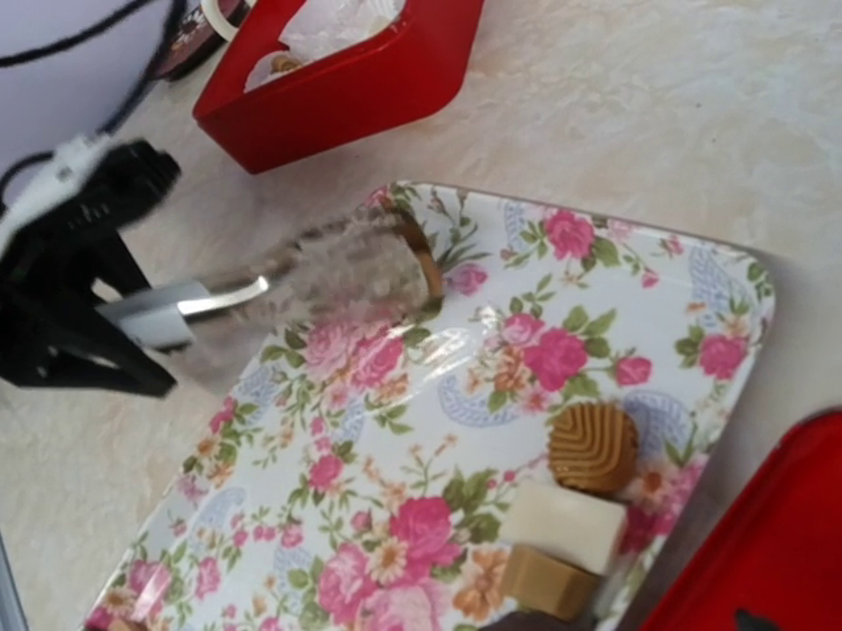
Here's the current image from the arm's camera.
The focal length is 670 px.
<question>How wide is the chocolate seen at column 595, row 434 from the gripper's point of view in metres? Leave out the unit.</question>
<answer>0.027</answer>
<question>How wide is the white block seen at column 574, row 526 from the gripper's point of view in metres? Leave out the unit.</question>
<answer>0.021</answer>
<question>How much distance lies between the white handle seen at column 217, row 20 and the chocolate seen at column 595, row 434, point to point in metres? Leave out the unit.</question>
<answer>0.546</answer>
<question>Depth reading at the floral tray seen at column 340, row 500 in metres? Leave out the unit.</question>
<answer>0.264</answer>
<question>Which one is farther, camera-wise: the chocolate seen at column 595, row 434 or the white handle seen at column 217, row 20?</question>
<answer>white handle</answer>
